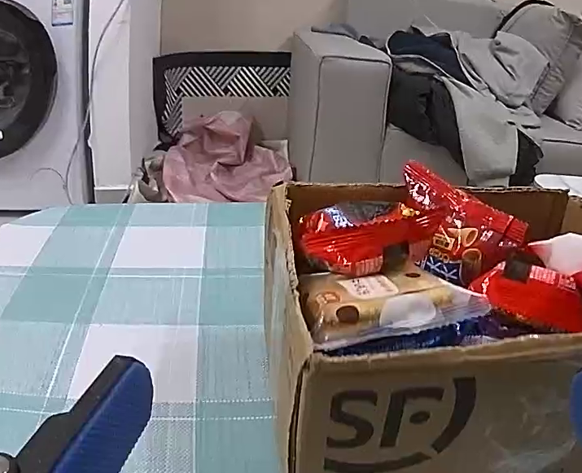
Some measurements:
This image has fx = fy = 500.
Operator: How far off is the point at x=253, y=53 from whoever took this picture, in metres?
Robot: 2.323
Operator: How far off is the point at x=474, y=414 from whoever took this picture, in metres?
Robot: 0.203
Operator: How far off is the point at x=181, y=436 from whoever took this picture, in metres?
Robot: 0.303
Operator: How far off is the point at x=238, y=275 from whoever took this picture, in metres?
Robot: 0.487
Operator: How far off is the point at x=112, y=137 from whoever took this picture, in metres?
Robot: 1.674
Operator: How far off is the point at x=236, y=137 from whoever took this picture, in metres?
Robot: 2.318
